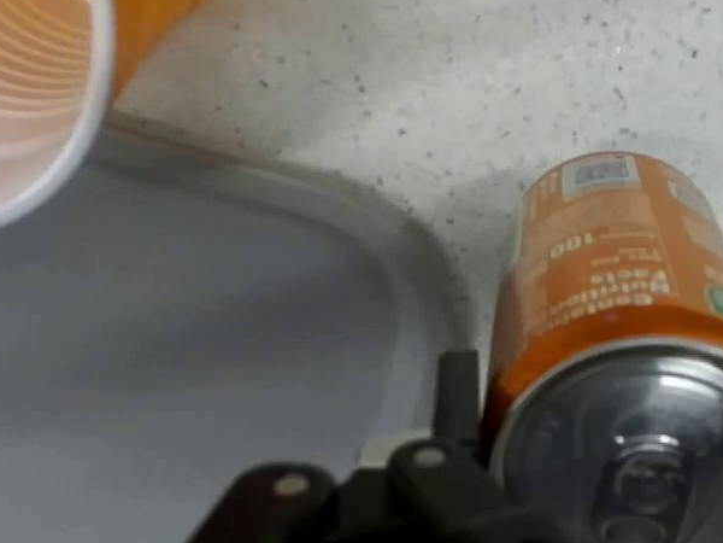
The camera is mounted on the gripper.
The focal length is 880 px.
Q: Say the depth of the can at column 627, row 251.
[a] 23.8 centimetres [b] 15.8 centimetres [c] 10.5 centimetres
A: [b] 15.8 centimetres
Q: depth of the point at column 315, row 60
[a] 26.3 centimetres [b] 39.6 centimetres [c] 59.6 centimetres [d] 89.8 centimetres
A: [a] 26.3 centimetres
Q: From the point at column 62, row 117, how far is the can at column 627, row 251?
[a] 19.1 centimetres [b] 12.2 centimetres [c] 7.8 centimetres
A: [b] 12.2 centimetres
